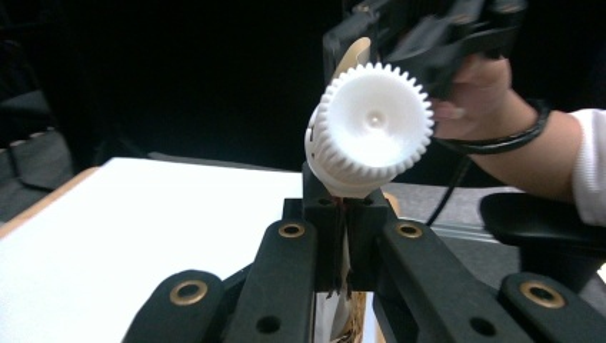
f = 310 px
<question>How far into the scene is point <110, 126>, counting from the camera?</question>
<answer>1370 millimetres</answer>
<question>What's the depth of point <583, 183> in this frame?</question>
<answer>322 millimetres</answer>
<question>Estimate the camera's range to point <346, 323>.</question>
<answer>95 millimetres</answer>
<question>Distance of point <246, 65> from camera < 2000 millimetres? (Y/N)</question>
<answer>Y</answer>
